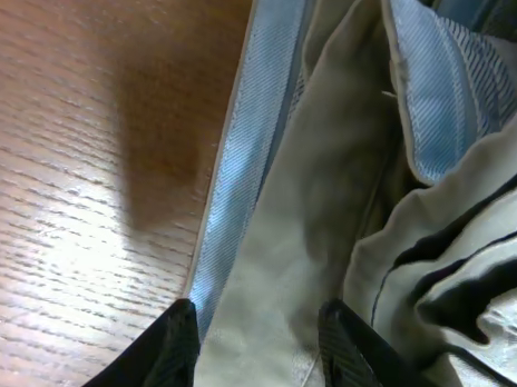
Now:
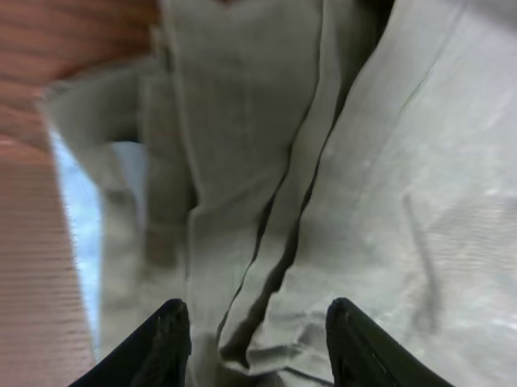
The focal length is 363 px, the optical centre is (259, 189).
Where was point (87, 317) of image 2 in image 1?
[207, 213]
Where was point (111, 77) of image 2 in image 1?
out of view
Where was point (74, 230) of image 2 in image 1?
[240, 97]
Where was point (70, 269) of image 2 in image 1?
[214, 146]
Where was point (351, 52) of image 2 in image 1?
out of view
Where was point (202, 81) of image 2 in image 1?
out of view
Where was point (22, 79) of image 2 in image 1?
out of view
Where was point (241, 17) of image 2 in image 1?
out of view
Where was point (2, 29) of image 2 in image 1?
out of view
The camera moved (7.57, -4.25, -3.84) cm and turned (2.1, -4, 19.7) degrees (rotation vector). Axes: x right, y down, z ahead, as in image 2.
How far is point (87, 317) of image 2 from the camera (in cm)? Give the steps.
Match in image 1: (207, 213)
Lens distortion: small
With the camera's turn undone = (207, 213) rotated by (-2.1, 4, -19.7) degrees = (245, 238)
Shift in x = 245 − 87 = 158 px
Pixels from centre = 245 − 259 = -14 px
Depth = (focal length × move right − pixels from centre × move ahead) / shift = (363 × 7.57 − (-14) × (-3.84)) / 158 = (2747.91 − 53.76) / 158 = 2694.15 / 158 = 17.1 cm
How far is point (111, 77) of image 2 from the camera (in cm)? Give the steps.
Match in image 1: out of view, so can't triangulate
Estimated depth ≈ 15.2 cm
